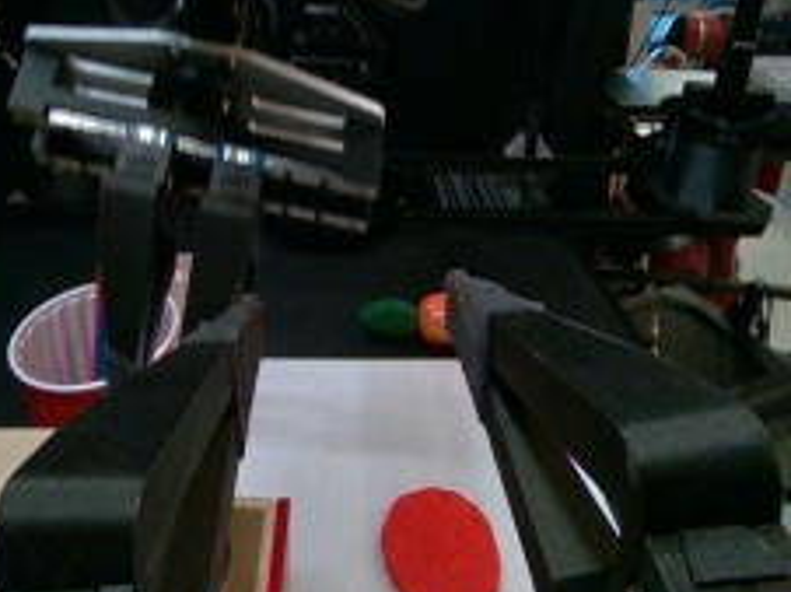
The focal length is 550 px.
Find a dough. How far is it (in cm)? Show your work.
Location: (439, 548)
Opposite edges: (383, 556), (498, 556)
Span in pixels = 498 − 383 = 115 px
Physical span ≈ 8.0 cm
Distance from the camera = focal length × physical span ÷ span in pixels = 550 × 8.0 ÷ 115 = 38.3 cm
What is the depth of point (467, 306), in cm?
13.2
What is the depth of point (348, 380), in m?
0.532
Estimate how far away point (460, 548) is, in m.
0.382
